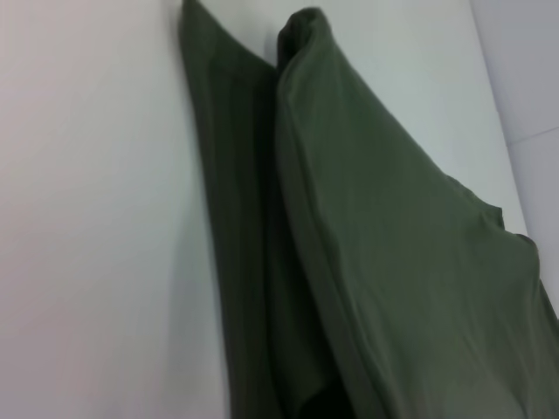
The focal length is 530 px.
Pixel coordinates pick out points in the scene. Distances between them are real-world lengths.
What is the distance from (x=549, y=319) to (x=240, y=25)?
487 millimetres

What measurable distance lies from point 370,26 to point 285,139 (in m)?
0.282

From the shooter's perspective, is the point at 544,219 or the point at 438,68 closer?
the point at 438,68

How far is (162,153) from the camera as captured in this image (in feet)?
0.614

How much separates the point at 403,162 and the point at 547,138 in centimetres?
68.5

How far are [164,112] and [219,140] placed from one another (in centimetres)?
2.6

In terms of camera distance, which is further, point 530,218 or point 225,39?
point 530,218

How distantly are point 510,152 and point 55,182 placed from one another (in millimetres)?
926

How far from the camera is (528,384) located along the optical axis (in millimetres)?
460

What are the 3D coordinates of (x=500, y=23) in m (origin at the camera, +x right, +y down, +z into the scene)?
(0.433, -0.365, 1.028)

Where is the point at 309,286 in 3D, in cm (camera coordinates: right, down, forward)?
(1.4, 2.8, 20.1)

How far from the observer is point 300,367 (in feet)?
0.638

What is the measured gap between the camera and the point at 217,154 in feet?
0.681

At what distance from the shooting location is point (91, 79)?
17.0 cm

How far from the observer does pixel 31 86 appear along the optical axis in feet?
0.494

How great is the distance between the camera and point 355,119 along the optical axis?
0.284 metres

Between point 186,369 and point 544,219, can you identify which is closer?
point 186,369

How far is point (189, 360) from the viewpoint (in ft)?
0.553

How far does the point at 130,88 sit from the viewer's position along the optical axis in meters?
0.183

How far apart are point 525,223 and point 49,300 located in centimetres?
88.1

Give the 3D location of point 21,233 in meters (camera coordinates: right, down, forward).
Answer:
(-0.063, 0.005, 0.135)

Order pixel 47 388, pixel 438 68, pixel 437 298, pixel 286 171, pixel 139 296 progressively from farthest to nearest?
pixel 438 68, pixel 437 298, pixel 286 171, pixel 139 296, pixel 47 388

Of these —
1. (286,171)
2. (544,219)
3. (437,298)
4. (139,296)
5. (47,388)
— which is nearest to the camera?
(47,388)
